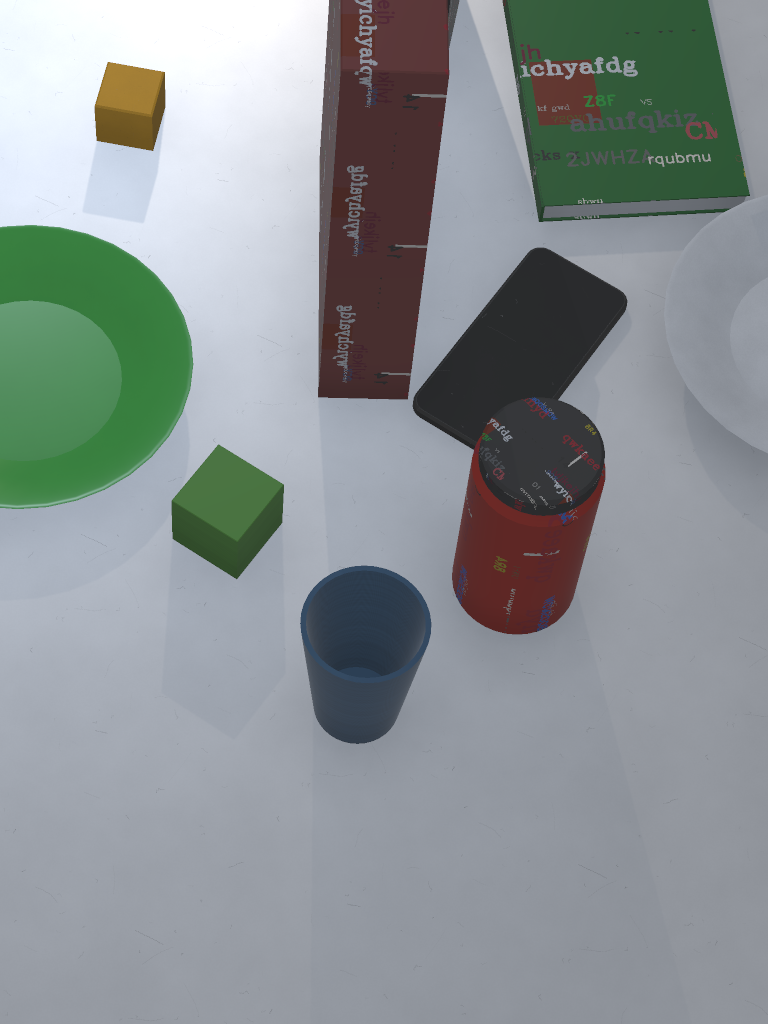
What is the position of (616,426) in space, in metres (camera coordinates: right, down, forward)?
(0.138, -0.051, 1.494)

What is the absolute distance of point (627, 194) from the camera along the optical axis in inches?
61.29

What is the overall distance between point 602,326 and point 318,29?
28.6 centimetres

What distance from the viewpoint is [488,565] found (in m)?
1.360

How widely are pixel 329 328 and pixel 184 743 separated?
0.813ft

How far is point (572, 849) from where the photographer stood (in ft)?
4.468

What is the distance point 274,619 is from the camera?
141.9 centimetres

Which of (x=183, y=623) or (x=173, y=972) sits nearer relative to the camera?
(x=173, y=972)

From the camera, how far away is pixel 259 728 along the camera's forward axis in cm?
138.6

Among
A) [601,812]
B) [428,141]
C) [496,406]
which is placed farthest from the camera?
[496,406]

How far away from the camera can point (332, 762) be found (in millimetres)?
1378

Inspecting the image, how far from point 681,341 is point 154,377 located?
0.313 metres

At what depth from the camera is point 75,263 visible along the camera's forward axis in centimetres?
151.0

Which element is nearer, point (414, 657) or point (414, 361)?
point (414, 657)

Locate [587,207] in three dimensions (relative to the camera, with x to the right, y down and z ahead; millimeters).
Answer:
(126, -188, 1559)

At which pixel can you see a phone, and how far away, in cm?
(521, 344), 150.9 cm

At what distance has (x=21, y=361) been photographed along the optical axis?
4.879ft

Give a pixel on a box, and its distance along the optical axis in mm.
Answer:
(377, 188), 1311 mm

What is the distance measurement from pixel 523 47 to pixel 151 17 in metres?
0.240
